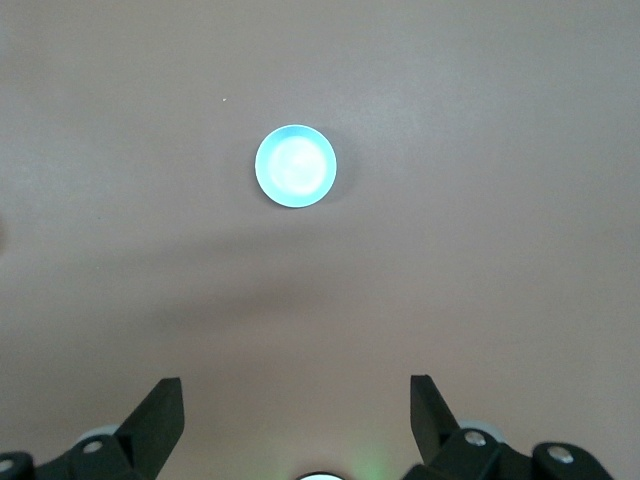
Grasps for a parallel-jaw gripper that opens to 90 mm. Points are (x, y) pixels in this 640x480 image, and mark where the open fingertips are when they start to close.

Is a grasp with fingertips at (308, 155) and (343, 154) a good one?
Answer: Yes

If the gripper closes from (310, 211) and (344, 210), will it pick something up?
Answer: No

